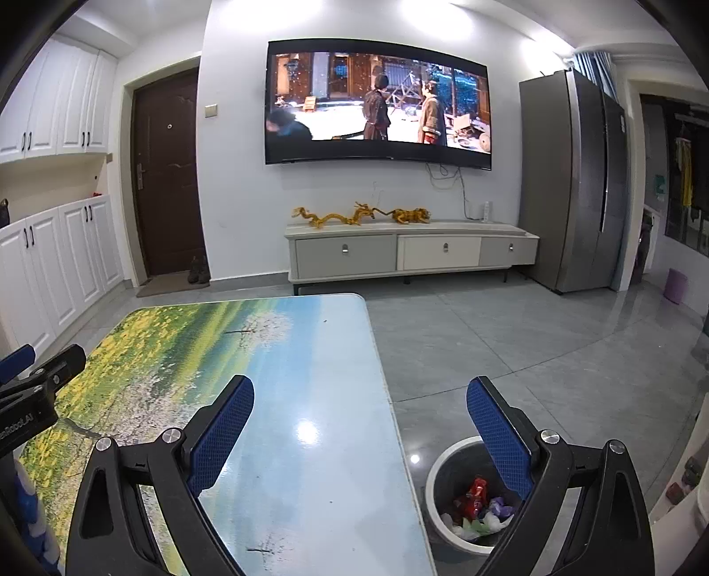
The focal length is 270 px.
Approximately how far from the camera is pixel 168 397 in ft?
0.944

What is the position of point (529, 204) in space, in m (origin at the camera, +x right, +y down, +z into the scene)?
(1.360, -0.790, 1.792)

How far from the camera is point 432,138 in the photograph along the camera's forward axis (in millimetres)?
1519

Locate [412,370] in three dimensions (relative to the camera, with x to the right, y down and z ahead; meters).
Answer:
(0.203, 0.264, 1.034)

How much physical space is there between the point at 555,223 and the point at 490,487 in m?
1.876

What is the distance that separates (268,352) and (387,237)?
1269 mm

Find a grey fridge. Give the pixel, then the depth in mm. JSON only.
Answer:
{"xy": [571, 186], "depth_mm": 1333}

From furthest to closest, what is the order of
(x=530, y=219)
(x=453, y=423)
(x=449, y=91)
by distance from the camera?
(x=530, y=219), (x=449, y=91), (x=453, y=423)

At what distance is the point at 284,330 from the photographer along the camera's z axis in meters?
0.445

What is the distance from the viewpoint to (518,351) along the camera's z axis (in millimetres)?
1106

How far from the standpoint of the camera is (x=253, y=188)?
1530 millimetres

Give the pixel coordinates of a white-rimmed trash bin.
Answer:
(437, 509)

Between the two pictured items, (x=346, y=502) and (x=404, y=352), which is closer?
(x=346, y=502)

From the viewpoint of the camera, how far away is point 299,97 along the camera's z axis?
1266 mm

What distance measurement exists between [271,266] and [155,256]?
1438 mm

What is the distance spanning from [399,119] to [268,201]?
981 millimetres

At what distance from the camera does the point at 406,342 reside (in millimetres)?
1214

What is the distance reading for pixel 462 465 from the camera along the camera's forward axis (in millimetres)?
448

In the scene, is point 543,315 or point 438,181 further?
point 438,181

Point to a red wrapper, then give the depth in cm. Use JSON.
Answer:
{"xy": [476, 489], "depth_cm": 45.0}
